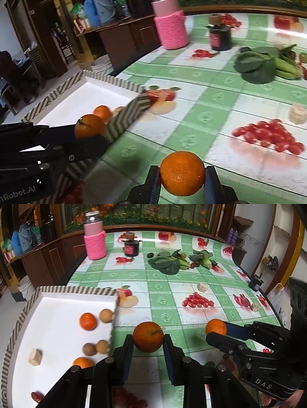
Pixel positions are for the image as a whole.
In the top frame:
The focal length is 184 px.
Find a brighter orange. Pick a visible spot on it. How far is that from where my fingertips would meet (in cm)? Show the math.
Where the fingertips would meet: at (182, 174), depth ≈ 12.9 cm
Brighter orange: at (182, 173), depth ≈ 10.9 cm
Forward = object depth - fingertip depth = 10.9 - 12.9 = -2.0 cm
Right of the fingertips ≈ 0.0 cm
Down from the fingertips ≈ -0.7 cm
Distance = √(forward² + right² + down²) = √((-2.0)² + 0.0² + (-0.7)²) = 2.1 cm
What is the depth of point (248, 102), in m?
0.267
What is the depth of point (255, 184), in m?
0.175
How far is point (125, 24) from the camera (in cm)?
128.2
